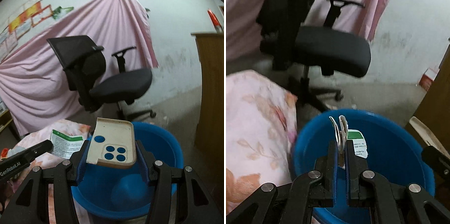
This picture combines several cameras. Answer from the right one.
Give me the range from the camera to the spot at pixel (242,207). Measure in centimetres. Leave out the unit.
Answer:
4.8
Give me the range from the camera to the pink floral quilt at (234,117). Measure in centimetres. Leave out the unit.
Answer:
16.3
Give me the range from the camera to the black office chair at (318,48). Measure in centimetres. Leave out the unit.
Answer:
44.4
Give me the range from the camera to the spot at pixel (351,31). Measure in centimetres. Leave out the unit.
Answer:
98.8
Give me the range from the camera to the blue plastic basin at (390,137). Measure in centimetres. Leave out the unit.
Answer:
34.8
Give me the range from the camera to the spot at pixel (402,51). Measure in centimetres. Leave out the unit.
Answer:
139.2
